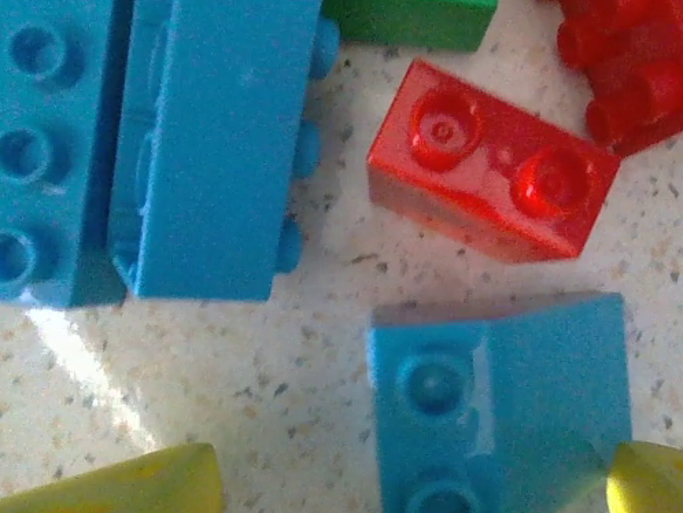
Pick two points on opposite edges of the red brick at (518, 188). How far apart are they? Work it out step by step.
Physical span ~ 3.0 cm
Edges: (383, 124), (592, 223)
Apparent span = sqrt((592 - 383)**2 + (223 - 124)**2) = 231 px
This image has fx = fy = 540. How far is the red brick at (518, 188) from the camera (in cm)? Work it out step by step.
Depth = focal length * physical span / apparent span = 540 * 3.0 / 231 = 7.0 cm
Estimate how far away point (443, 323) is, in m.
0.070
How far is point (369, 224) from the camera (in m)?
0.108
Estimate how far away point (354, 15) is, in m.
0.097
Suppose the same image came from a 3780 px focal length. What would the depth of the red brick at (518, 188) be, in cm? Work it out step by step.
Depth = focal length * physical span / apparent span = 3780 * 3.0 / 231 = 49.1 cm
